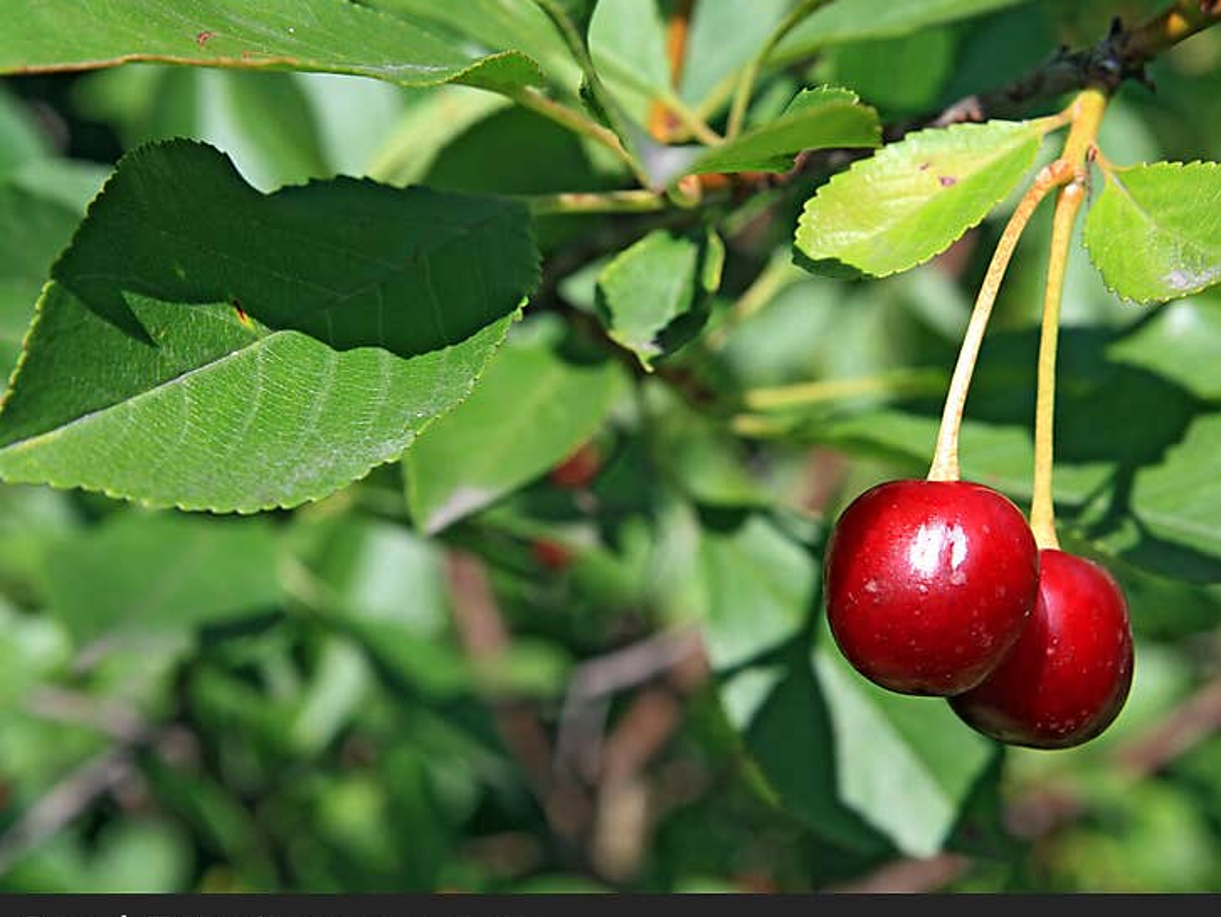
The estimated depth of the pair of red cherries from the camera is 19.1 cm.
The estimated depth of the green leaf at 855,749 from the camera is 26.8 cm.
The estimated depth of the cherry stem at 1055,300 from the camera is 19.4 cm.
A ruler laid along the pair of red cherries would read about 2.7 cm.
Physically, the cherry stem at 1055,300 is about 3.8 cm in length.
